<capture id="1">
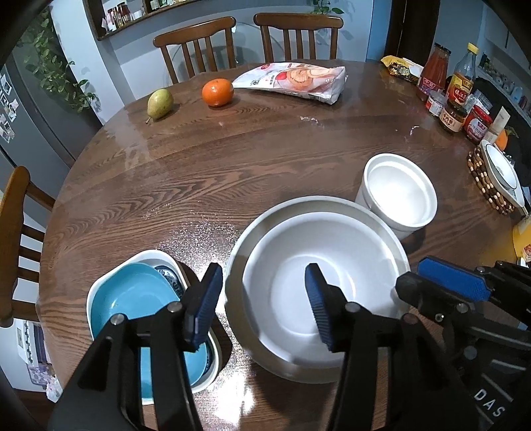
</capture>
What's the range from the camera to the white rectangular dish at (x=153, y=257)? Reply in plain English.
In this image, the depth of the white rectangular dish at (x=153, y=257) is roughly 0.18 m.

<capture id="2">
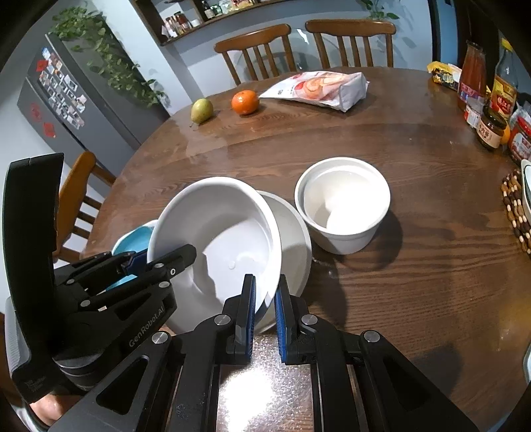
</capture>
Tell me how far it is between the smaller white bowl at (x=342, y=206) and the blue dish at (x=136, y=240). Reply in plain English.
Going straight from the smaller white bowl at (x=342, y=206) to the blue dish at (x=136, y=240) covers 0.29 m.

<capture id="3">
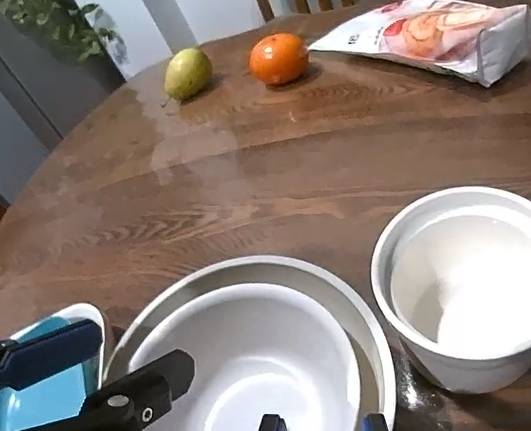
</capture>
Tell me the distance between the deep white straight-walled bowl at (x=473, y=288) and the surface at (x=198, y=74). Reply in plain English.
The actual distance between the deep white straight-walled bowl at (x=473, y=288) and the surface at (x=198, y=74) is close to 0.40 m.

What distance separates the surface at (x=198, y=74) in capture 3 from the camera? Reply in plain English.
From where the picture was taken, the surface at (x=198, y=74) in capture 3 is about 0.47 m away.

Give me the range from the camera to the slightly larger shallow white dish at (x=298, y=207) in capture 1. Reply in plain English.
Measured from the camera, the slightly larger shallow white dish at (x=298, y=207) in capture 1 is 0.16 m away.

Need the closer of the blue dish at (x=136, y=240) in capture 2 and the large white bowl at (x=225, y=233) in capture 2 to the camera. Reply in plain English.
Between the blue dish at (x=136, y=240) in capture 2 and the large white bowl at (x=225, y=233) in capture 2, the lens is nearest to the large white bowl.

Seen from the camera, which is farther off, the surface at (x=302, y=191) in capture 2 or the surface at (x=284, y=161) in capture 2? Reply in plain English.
Between the surface at (x=302, y=191) in capture 2 and the surface at (x=284, y=161) in capture 2, the object deeper in the scene is the surface at (x=284, y=161) in capture 2.

